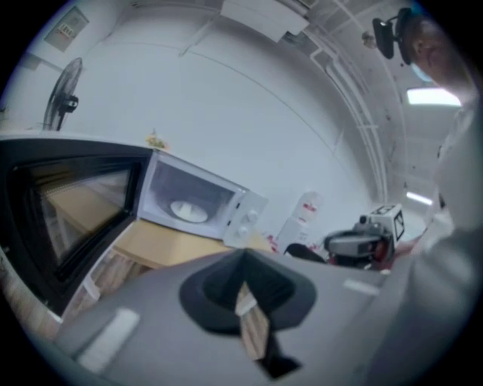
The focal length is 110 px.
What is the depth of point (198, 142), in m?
1.048
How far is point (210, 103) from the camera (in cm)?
98.8
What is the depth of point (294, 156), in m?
1.430
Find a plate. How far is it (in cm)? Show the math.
Position in the image: (189, 211)
Endpoints: (169, 206), (207, 218)
Apparent size = sqrt((207 - 169)^2 + (218 - 206)^2) = 40 px
Physical size: about 14.9 cm
Distance from the camera = focal length * physical size / apparent size = 110 * 14.9 / 40 = 41.0 cm
